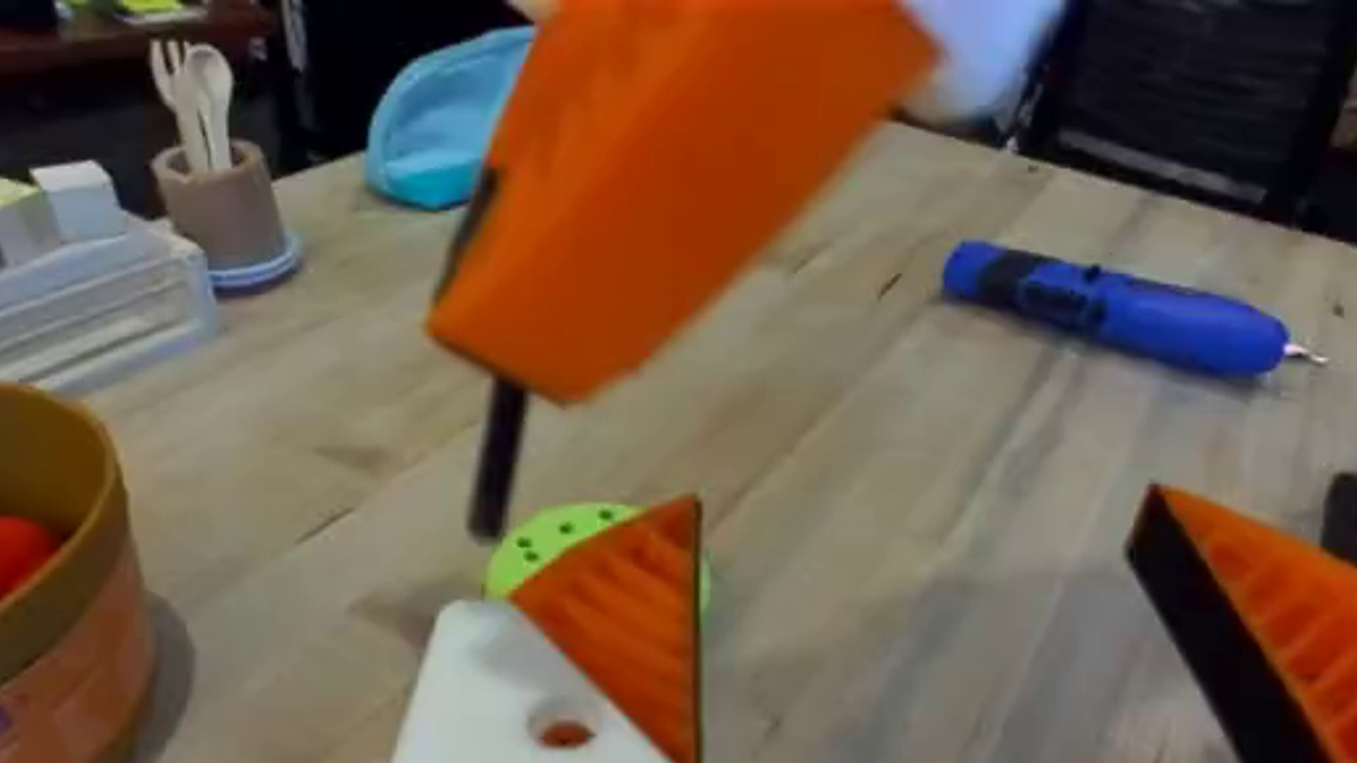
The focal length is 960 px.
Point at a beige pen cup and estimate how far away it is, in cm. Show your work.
Pixel: (222, 201)
Edge pixels: (171, 217), (273, 190)
Apparent size = √((273 - 171)² + (217 - 190)²) = 106 px
Real size ≈ 5.7 cm
Depth = focal length · real size / apparent size = 960 · 5.7 / 106 = 51.6 cm
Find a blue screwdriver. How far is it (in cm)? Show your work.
Pixel: (1197, 330)
Edge pixels: (944, 270), (1323, 360)
Apparent size = √((1323 - 944)² + (360 - 270)²) = 390 px
Real size ≈ 25.1 cm
Depth = focal length · real size / apparent size = 960 · 25.1 / 390 = 61.8 cm
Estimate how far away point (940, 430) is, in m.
0.52
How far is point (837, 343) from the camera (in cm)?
58.2
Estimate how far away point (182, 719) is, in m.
0.33
